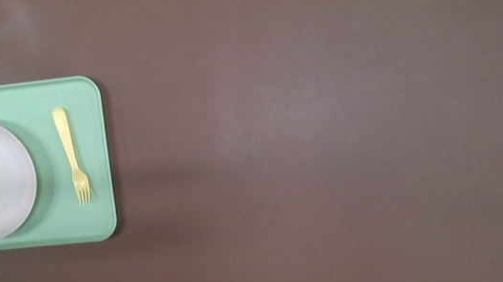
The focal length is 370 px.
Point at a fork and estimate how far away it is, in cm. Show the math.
Location: (79, 178)
Edges: (58, 108), (87, 202)
Apparent size = √((87 − 58)² + (202 − 108)²) = 98 px
Real size ≈ 15.6 cm
Distance from the camera = focal length × real size / apparent size = 370 × 15.6 / 98 = 58.9 cm
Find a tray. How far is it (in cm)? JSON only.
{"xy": [22, 108], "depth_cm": 59.1}
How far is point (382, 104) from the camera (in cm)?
56.2
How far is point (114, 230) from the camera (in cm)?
60.3
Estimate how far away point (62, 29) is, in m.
0.576
